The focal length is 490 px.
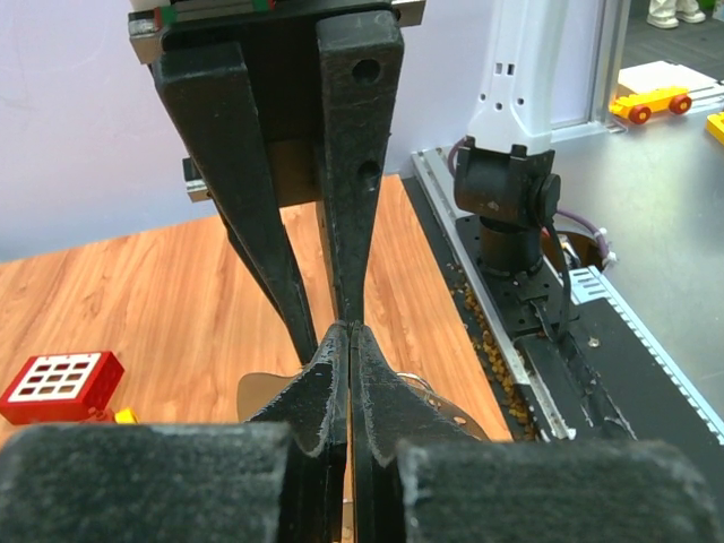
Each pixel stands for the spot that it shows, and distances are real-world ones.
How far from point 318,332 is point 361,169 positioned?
376mm

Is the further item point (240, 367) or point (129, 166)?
point (129, 166)

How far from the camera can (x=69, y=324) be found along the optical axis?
1.932 feet

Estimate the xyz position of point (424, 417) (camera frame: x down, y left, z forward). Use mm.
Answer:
(24, -10, 80)

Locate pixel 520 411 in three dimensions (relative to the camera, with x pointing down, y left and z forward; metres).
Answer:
(0.120, -0.136, 0.418)

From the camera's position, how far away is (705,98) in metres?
0.756

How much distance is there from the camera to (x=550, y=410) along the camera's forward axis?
1.318 ft

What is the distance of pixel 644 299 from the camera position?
0.469 metres

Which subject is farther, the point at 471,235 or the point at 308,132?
the point at 471,235

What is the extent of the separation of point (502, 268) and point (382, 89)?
0.407 meters

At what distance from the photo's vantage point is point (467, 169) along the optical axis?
1.474 ft

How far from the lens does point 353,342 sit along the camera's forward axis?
12.6 cm

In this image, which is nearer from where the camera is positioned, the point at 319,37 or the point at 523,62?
the point at 319,37

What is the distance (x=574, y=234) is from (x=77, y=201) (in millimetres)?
716

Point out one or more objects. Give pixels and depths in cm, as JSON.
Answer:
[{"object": "red block", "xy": [60, 385], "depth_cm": 46.2}]

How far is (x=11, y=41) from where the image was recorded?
613mm

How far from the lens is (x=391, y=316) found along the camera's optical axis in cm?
51.0
